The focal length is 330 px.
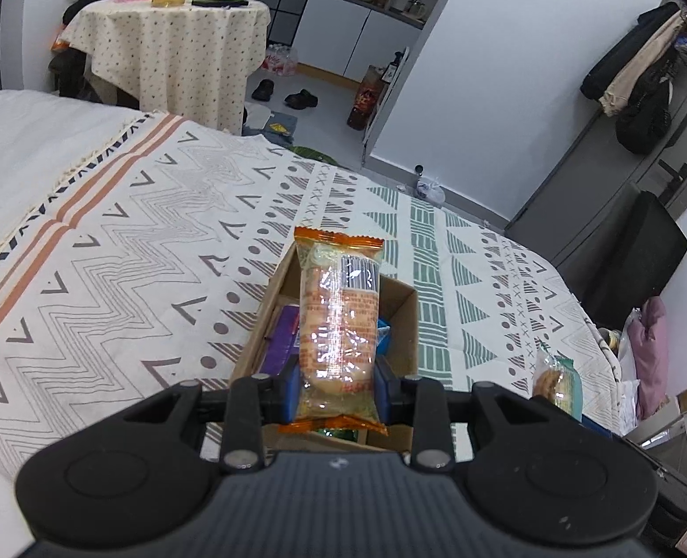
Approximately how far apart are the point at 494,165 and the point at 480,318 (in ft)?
4.282

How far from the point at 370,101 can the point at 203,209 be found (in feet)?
5.280

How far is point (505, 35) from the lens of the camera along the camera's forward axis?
0.999 m

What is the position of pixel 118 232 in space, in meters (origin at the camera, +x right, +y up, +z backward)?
(-0.323, 0.069, -0.389)

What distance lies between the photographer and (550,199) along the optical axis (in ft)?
4.697

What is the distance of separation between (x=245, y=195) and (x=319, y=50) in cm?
234.0

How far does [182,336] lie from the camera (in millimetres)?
335

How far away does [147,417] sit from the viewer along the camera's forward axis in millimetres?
73

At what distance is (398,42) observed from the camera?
6.650ft

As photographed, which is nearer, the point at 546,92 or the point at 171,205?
the point at 171,205

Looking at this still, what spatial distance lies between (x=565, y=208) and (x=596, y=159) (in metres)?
0.308

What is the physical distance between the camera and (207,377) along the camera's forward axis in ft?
1.038

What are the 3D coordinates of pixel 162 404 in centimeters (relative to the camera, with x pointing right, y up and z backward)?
(-5.2, -3.6, -7.9)

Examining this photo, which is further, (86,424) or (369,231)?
(369,231)

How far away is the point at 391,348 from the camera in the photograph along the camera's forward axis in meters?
0.373

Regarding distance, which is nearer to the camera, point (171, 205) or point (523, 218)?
point (171, 205)

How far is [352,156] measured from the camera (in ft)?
5.447

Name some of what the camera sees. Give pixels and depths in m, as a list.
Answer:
- orange-edged cracker pack (338, 330): 0.143 m
- cardboard box (408, 326): 0.356 m
- purple packet (282, 344): 0.338 m
- patterned blanket (121, 264): 0.360 m
